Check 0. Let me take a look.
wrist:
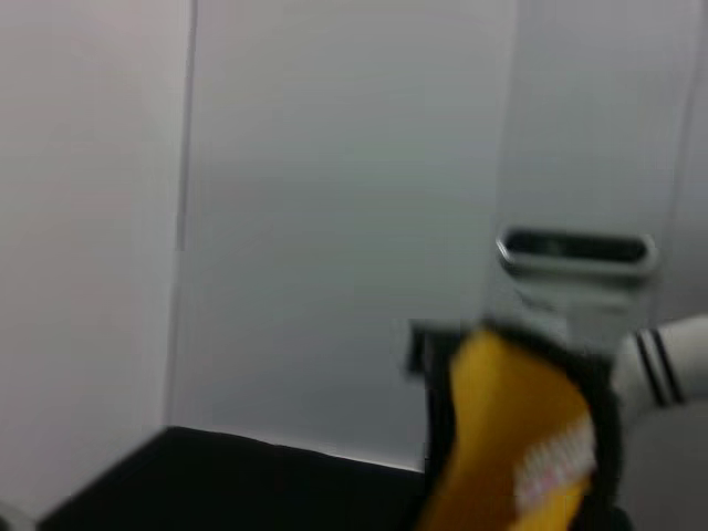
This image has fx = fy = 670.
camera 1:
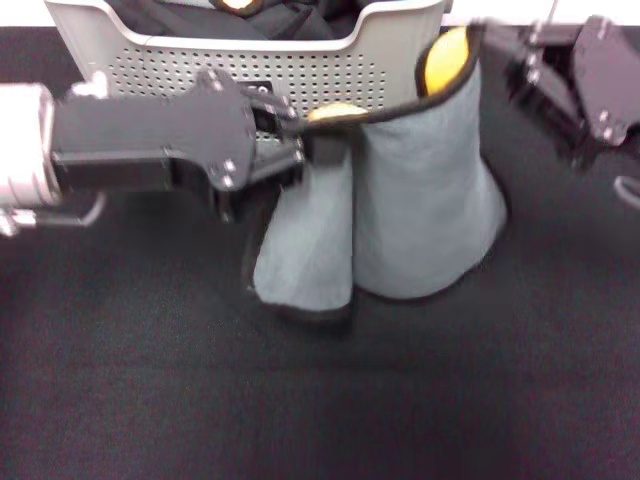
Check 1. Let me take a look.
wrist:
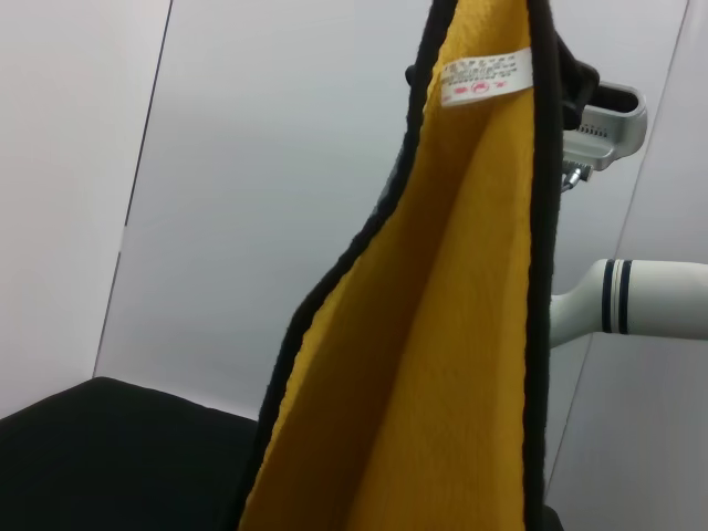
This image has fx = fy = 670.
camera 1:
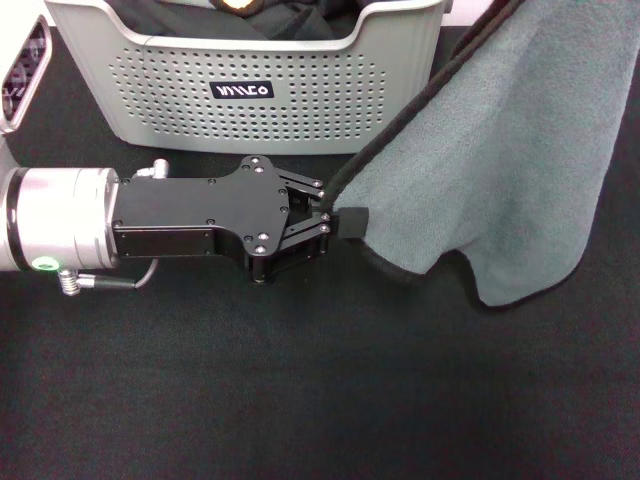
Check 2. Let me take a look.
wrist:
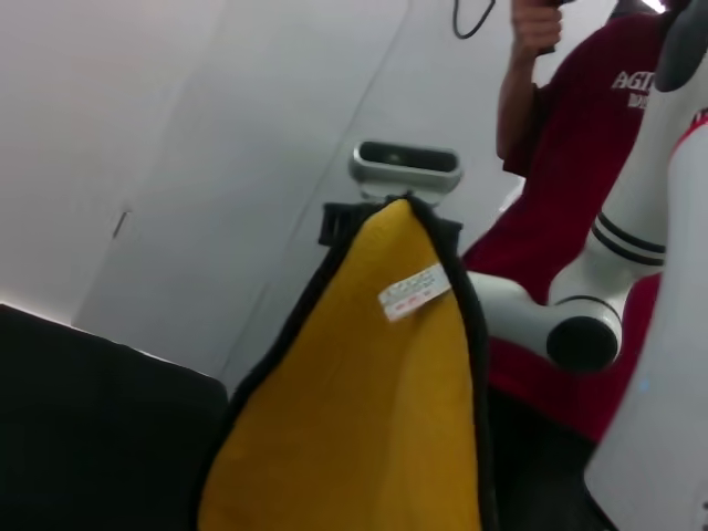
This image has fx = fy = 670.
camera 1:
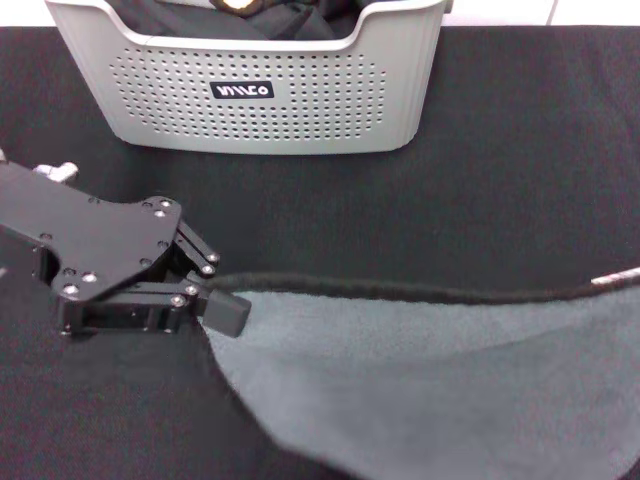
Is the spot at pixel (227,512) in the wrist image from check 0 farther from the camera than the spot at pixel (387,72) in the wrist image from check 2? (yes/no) no
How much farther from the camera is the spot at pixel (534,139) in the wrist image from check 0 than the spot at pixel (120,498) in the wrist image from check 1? 0.202 m
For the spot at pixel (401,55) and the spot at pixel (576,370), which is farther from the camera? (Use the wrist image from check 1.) the spot at pixel (576,370)
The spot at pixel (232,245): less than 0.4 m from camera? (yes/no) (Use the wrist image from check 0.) no
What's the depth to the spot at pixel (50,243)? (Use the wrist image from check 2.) about 0.795 m
